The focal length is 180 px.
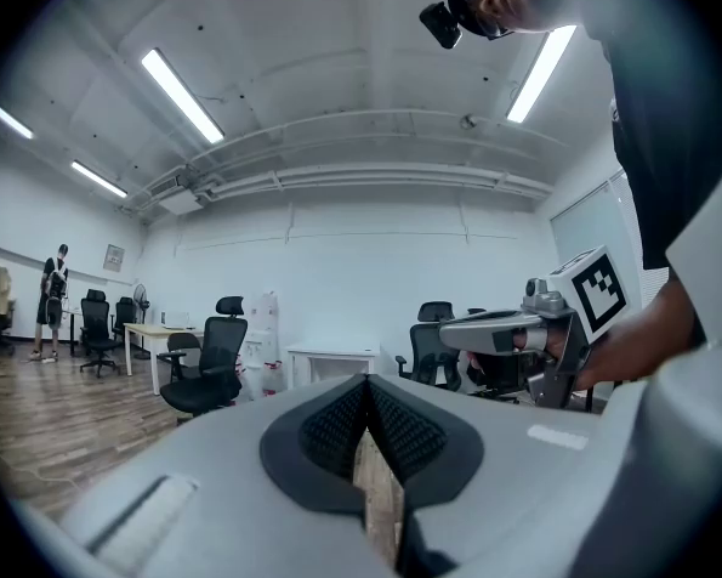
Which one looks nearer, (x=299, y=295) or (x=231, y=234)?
(x=299, y=295)

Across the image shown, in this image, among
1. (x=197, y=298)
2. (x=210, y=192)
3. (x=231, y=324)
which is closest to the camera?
(x=231, y=324)

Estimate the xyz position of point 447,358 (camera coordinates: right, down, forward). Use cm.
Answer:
(76.9, 62.5, 148.9)

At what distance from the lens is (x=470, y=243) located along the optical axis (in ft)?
7.300

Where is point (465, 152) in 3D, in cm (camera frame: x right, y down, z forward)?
(158.8, -209.3, 218.9)

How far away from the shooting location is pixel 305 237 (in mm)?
2413

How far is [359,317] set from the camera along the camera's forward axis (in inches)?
85.93

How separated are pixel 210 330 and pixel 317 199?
85.23 inches

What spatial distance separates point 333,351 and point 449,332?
1.549m

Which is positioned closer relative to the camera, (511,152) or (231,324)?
(231,324)

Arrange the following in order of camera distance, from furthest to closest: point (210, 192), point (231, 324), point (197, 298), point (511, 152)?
1. point (197, 298)
2. point (210, 192)
3. point (511, 152)
4. point (231, 324)

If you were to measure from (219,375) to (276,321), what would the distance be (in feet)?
3.989

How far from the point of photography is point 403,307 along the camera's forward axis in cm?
215.9

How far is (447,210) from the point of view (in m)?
2.327

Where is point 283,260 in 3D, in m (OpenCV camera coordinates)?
(-1.061, -0.391, 2.382)

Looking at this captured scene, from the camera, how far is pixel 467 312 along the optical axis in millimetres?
2080

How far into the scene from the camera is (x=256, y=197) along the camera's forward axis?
103.21 inches

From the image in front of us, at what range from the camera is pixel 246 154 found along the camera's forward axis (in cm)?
209.3

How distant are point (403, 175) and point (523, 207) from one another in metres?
2.198

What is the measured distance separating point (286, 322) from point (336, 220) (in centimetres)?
151.6

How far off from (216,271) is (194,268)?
0.586m

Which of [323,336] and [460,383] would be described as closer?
[460,383]

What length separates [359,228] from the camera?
7.760 feet
